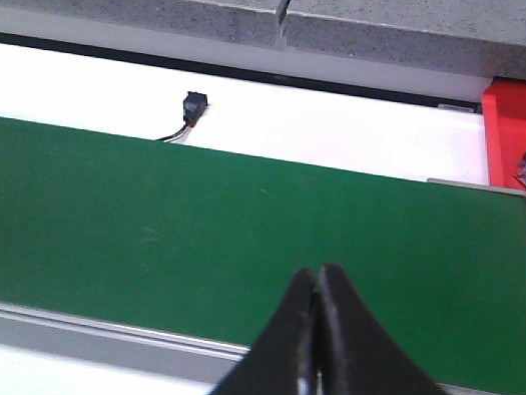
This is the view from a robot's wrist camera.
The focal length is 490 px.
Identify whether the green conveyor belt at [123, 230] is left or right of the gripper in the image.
left
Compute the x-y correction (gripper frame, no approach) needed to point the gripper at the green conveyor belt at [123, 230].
13.3 centimetres left; 8.4 centimetres down
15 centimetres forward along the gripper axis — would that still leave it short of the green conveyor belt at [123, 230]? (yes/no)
yes
